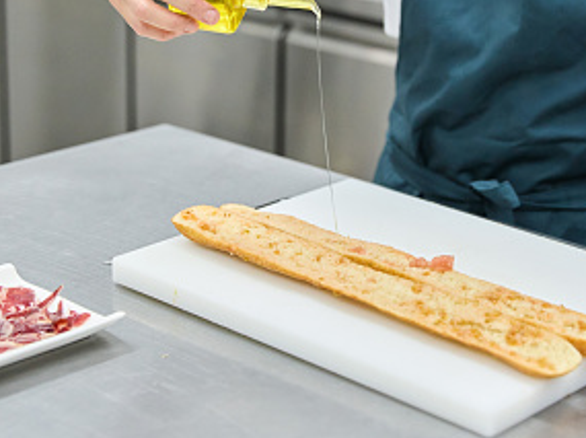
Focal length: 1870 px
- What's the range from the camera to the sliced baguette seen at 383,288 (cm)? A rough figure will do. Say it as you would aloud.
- one hundred eighty-six centimetres
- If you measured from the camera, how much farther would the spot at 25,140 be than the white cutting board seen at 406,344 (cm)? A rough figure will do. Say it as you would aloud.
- two hundred thirty-five centimetres
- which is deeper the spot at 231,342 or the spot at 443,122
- the spot at 443,122
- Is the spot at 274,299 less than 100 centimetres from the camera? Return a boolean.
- false
